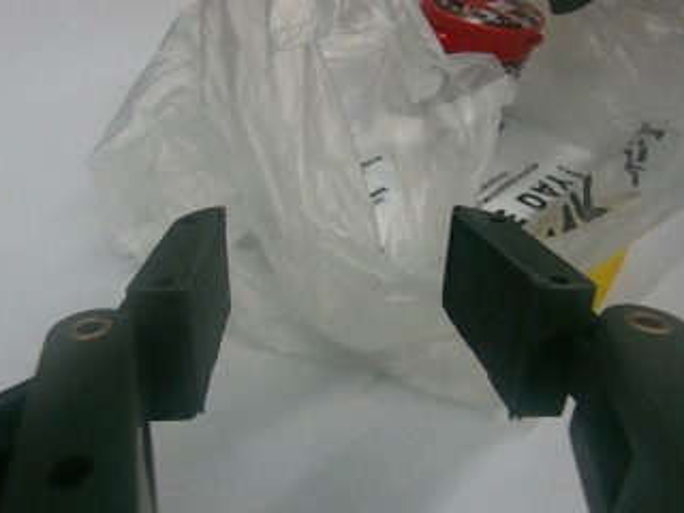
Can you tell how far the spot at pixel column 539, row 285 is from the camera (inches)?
3.1 in
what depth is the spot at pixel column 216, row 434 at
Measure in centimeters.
14.5 cm
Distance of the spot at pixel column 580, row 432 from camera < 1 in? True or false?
false
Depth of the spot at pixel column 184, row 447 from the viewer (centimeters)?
14.1 cm
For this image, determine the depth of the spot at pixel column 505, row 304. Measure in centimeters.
8.8 cm
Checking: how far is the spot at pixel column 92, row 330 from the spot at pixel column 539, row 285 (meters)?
0.073 m
